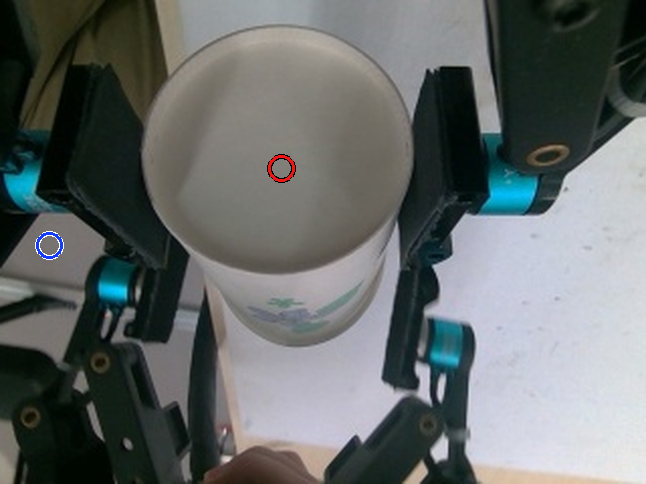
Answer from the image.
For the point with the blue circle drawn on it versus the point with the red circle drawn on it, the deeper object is the point with the blue circle drawn on it.
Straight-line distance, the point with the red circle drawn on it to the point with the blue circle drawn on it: 120.8 cm.
